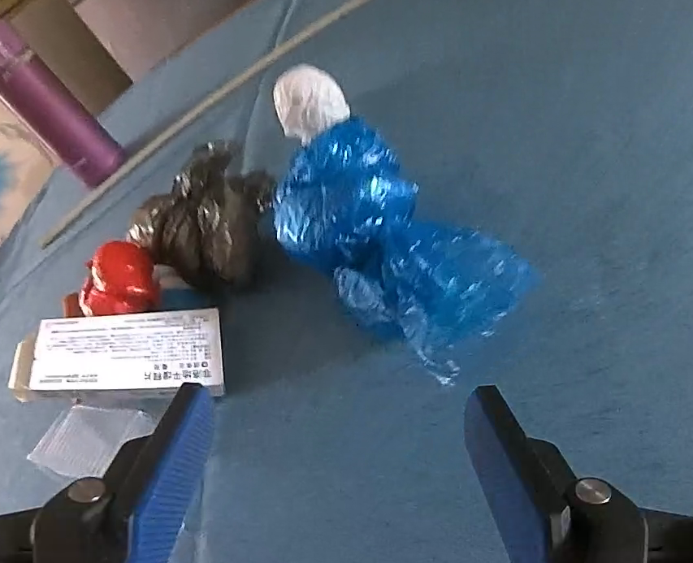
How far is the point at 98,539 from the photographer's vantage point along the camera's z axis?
64 millimetres

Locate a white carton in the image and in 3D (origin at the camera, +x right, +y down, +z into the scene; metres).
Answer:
(123, 361), at (-0.108, 0.040, 0.226)

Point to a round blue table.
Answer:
(692, 142)

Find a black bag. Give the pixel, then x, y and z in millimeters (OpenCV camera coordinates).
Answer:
(205, 223), at (-75, -30, 256)

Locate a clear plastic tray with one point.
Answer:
(83,443)

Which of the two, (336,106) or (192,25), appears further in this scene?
(192,25)

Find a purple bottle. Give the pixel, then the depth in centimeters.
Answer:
(42, 101), 42.0 centimeters

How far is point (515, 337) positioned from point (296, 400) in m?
0.10

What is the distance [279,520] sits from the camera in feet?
0.63

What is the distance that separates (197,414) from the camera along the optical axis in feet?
0.34

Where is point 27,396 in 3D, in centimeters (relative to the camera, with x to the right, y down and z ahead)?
(-16.2, 6.1, 21.3)

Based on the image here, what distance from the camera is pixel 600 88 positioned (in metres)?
0.25

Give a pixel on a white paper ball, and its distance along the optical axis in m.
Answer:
[310, 101], 0.303 m

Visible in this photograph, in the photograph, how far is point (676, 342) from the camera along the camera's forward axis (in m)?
0.16

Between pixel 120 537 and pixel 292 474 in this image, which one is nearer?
pixel 120 537

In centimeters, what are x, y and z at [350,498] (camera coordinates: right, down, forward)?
(0.2, 8.6, 18.5)

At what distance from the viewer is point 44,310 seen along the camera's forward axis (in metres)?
0.39

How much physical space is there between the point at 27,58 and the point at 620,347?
0.54 meters

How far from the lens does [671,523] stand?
0.07 meters

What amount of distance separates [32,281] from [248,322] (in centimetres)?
32.6

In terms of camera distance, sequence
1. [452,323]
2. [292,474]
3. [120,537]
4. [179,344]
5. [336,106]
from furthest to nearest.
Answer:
1. [336,106]
2. [179,344]
3. [292,474]
4. [452,323]
5. [120,537]

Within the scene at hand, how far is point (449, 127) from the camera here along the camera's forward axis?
0.28 meters

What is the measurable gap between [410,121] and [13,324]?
1.364 ft
